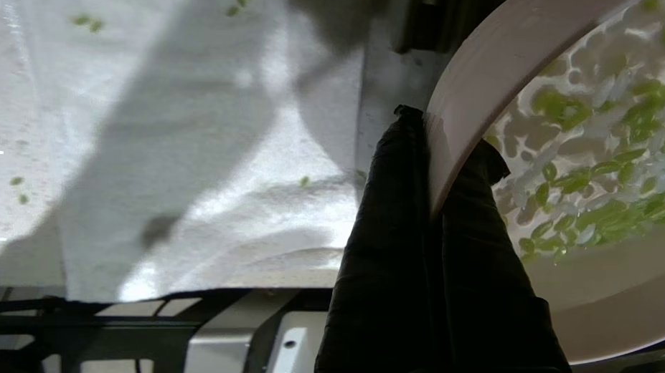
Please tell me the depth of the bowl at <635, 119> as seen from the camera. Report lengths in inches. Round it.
approximately 5 inches
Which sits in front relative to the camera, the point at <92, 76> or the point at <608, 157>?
the point at <608, 157>
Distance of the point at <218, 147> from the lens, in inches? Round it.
approximately 14 inches
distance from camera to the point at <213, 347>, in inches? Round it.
approximately 17 inches
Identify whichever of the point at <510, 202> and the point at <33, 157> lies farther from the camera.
the point at <33, 157>
